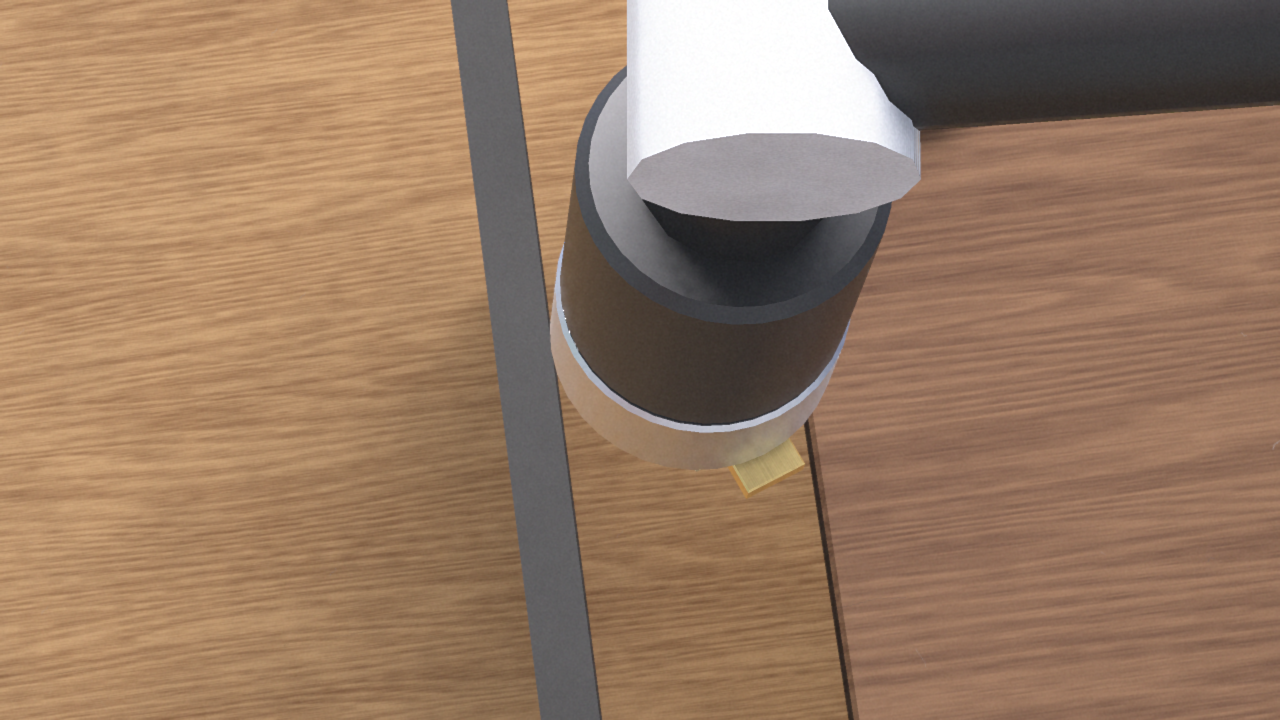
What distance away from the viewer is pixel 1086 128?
119.7 cm

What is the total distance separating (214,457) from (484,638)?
206 millimetres

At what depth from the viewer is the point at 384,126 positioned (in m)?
1.908

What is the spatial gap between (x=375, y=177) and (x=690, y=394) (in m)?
1.223

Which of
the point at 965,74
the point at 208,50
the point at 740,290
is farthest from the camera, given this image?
the point at 208,50

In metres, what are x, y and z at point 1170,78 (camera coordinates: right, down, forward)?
(0.099, -0.053, 0.551)

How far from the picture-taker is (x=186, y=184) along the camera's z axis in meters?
1.899

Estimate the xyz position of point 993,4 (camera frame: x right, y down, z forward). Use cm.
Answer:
(6.7, -6.7, 55.6)

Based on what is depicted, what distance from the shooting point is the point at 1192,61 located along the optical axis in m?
0.548

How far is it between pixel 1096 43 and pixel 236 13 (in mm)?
1430

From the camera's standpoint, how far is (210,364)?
1.869m

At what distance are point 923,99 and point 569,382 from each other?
19.4 cm

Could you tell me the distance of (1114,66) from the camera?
55.3 centimetres

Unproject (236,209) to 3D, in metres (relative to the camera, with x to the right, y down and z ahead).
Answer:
(-0.260, -0.097, 1.895)

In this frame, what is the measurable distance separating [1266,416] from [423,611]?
777 millimetres

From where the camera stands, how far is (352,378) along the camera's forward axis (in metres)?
1.866

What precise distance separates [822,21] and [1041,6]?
42 millimetres

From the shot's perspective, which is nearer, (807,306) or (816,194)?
(816,194)

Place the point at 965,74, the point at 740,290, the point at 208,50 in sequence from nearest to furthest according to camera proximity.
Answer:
the point at 965,74 → the point at 740,290 → the point at 208,50

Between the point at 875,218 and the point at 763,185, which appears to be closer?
the point at 763,185

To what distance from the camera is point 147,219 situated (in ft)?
6.211

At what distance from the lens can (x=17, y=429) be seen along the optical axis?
1859 mm

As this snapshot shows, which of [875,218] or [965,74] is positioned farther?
[875,218]
